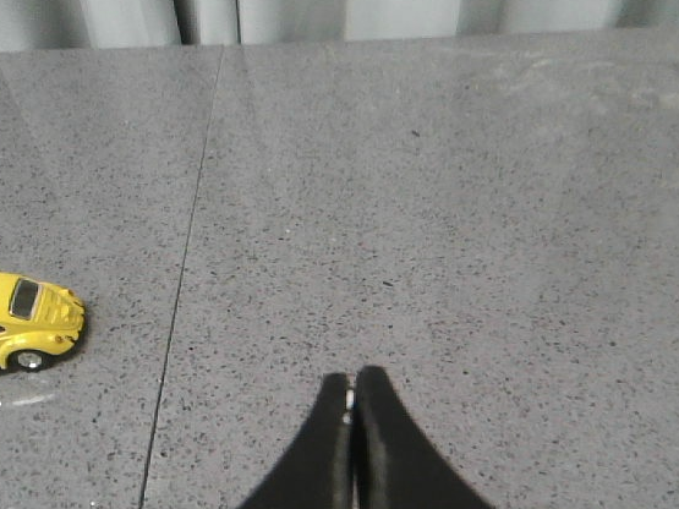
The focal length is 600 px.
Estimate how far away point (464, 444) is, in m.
0.28
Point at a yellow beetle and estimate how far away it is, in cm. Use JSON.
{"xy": [20, 321], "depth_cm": 30.1}
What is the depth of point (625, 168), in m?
0.45
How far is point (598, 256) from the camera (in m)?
0.38
